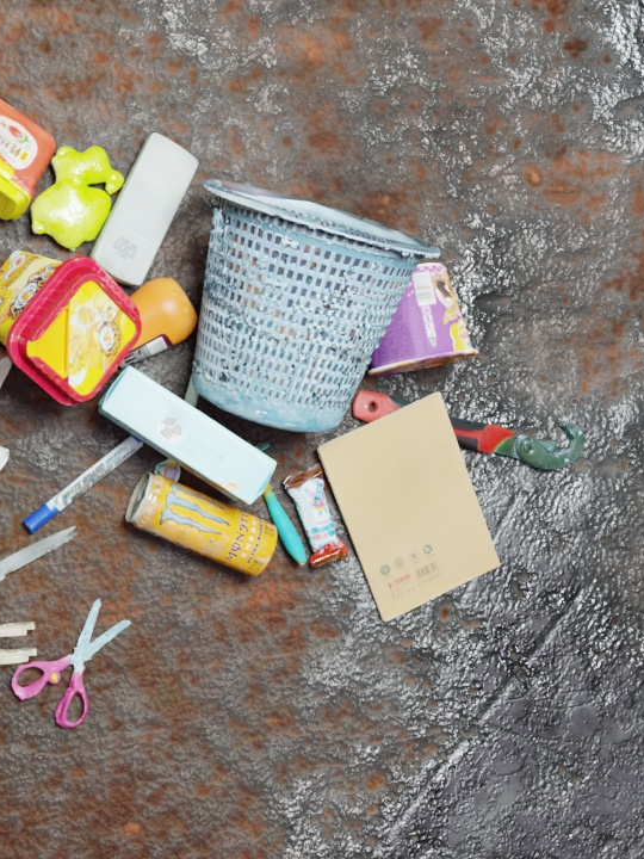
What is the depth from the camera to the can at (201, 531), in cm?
109.4
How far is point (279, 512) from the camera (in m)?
1.11
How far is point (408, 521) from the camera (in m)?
1.16
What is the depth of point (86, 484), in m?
1.08
